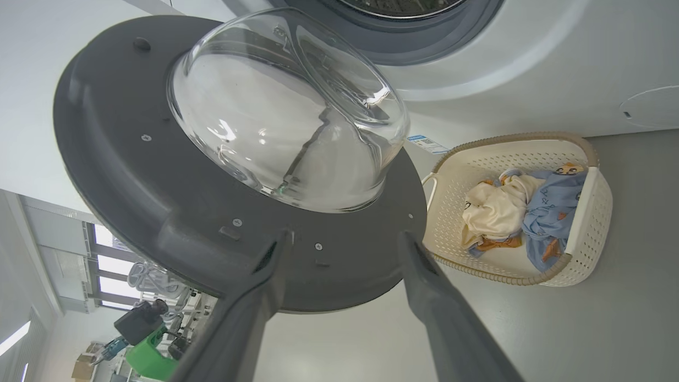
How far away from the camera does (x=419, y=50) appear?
1.307 feet

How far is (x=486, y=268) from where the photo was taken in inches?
18.80

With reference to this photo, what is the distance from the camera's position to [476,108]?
1.464 feet

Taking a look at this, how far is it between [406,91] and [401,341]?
52.6 cm

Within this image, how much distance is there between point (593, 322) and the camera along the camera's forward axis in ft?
1.169

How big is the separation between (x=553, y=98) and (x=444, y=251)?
0.979 ft

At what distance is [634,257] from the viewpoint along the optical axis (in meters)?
0.343

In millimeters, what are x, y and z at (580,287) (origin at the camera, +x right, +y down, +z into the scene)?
(346, 138, 384)

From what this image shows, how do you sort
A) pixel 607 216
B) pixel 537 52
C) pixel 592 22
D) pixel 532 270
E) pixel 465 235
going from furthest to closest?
1. pixel 465 235
2. pixel 532 270
3. pixel 607 216
4. pixel 537 52
5. pixel 592 22

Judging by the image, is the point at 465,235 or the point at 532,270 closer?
the point at 532,270

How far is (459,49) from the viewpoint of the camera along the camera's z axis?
351 mm

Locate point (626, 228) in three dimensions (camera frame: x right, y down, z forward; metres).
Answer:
(0.393, 0.051, 0.361)

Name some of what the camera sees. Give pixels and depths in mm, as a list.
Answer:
- cream garment (491,216): 450 mm

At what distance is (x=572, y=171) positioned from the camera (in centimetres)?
37.3

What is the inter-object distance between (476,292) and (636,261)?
0.239 meters

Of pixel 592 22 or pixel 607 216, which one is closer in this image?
pixel 592 22

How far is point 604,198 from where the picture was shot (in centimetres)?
33.4

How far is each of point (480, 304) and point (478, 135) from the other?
0.318 metres
